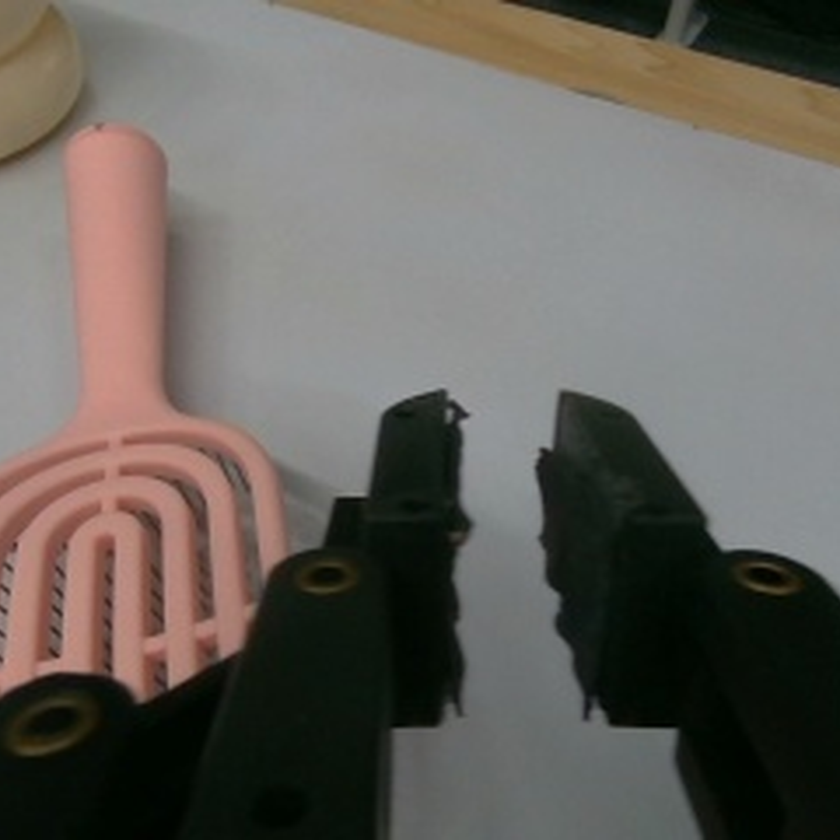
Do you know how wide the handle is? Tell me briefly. 2.3cm wide.
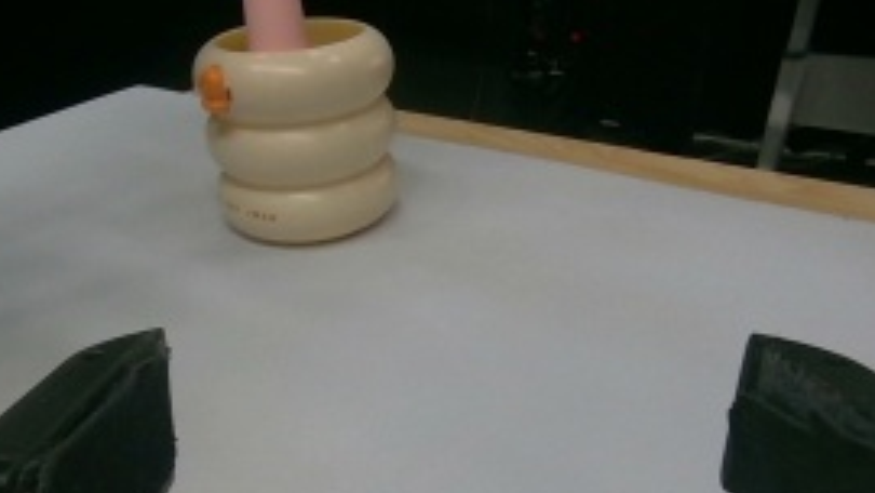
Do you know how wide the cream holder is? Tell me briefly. 9.5cm wide.
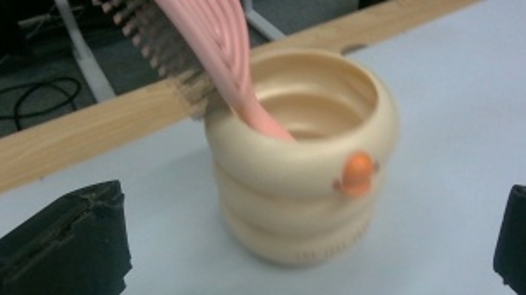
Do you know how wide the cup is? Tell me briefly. 8.5cm wide.
